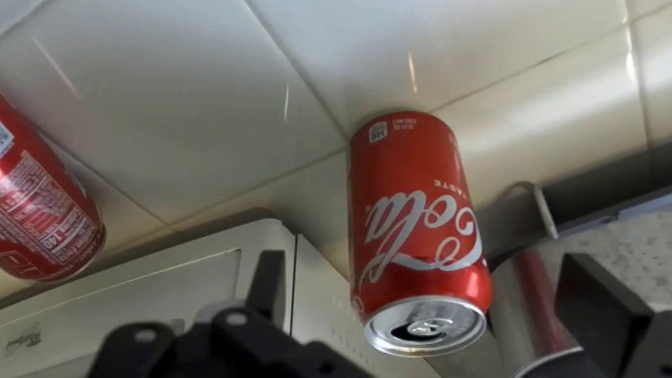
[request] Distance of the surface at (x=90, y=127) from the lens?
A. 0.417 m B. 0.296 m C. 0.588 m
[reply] B
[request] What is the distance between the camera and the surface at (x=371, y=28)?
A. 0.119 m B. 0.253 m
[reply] B
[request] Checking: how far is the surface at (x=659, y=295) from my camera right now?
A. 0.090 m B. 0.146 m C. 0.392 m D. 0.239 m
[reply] D
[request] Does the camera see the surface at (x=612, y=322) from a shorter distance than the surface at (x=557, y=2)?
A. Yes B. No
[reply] A
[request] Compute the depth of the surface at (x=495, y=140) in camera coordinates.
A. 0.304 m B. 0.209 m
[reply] A
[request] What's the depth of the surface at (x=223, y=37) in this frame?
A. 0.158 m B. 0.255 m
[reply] B
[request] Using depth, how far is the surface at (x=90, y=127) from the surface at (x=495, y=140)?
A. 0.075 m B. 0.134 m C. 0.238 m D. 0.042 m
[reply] C
